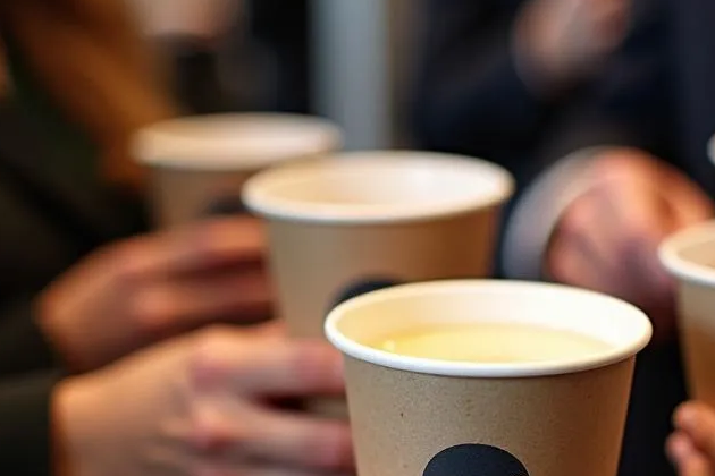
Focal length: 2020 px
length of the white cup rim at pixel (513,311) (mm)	92
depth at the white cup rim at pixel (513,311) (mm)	585
